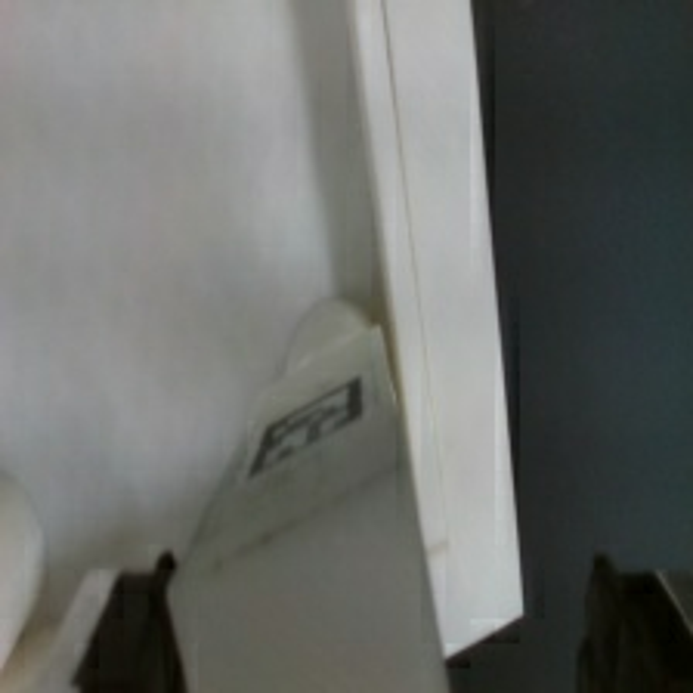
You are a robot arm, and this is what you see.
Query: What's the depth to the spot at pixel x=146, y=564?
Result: About 0.160 meters from the camera.
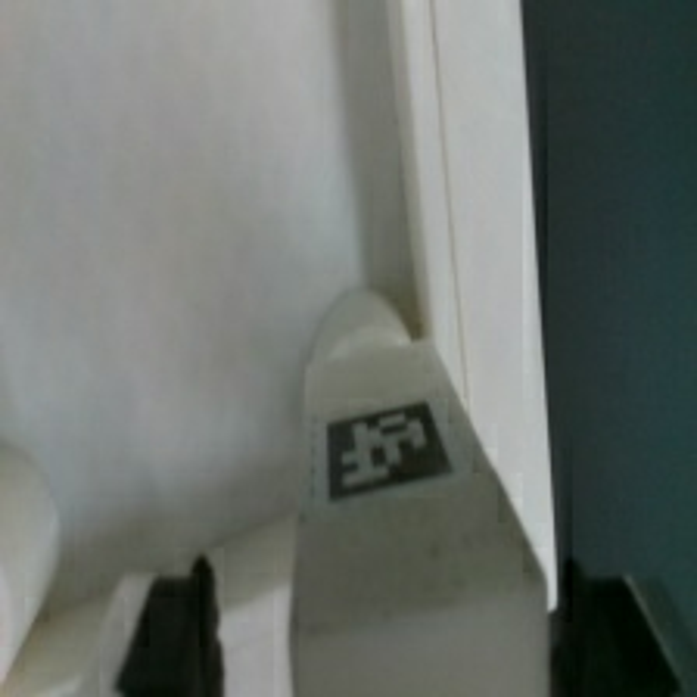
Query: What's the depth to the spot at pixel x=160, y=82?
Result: About 0.136 meters from the camera.
